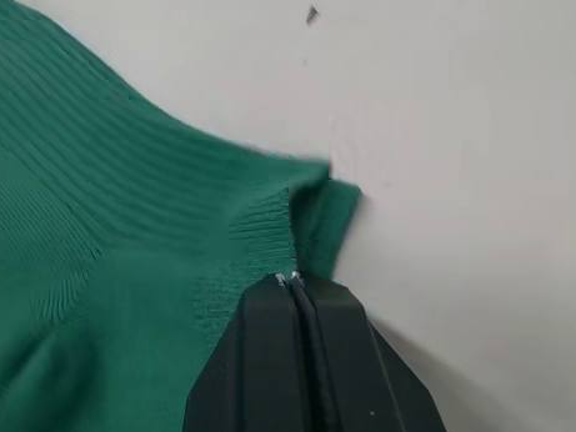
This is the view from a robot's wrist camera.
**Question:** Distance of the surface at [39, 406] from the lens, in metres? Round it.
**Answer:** About 0.10 m.

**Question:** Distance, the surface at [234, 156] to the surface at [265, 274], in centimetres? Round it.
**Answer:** About 4 cm.

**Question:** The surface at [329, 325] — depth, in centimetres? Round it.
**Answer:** About 7 cm.

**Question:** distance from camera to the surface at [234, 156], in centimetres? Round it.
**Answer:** About 13 cm.

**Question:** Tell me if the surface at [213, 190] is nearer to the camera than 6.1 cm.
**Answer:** No.

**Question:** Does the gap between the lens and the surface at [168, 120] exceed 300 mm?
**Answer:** No.

